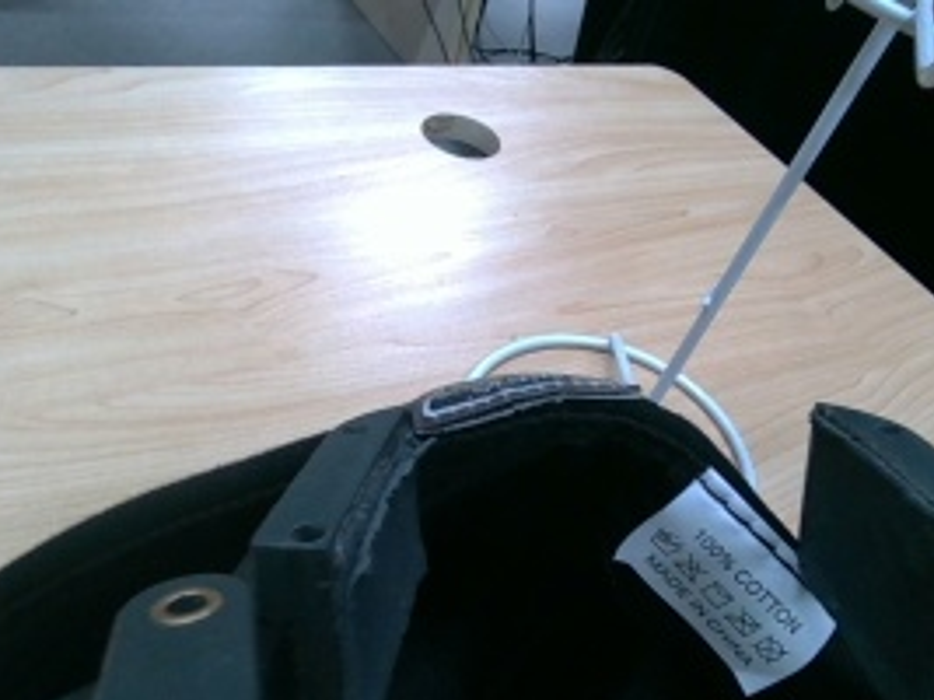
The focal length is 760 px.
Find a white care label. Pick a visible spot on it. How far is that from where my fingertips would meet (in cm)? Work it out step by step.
Where the fingertips would meet: pixel (596, 470), depth ≈ 11.4 cm
White care label: pixel (725, 589), depth ≈ 12.3 cm
Ahead = object depth - fingertip depth = 12.3 - 11.4 = 0.9 cm
Right of the fingertips ≈ 2.2 cm
Down from the fingertips ≈ 2.0 cm
Distance = sqrt(ahead^2 + right^2 + down^2) = sqrt(0.9^2 + 2.2^2 + 2.0^2) = 3.1 cm
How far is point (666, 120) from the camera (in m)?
0.558
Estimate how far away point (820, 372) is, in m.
0.410
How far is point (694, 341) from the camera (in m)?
0.281
